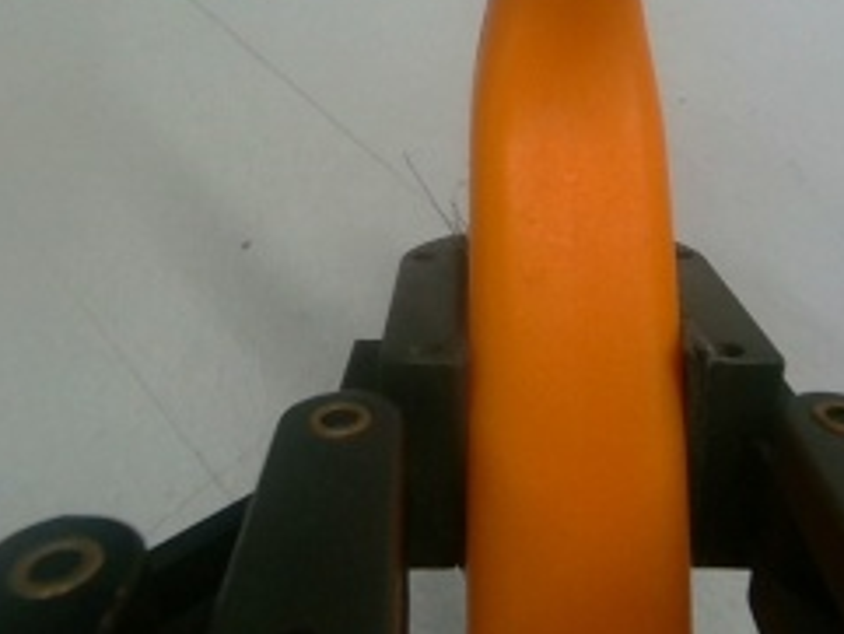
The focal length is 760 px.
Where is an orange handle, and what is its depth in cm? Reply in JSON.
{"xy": [579, 544], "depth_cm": 7.4}
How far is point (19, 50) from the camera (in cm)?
26.5
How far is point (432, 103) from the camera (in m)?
0.25
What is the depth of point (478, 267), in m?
0.09
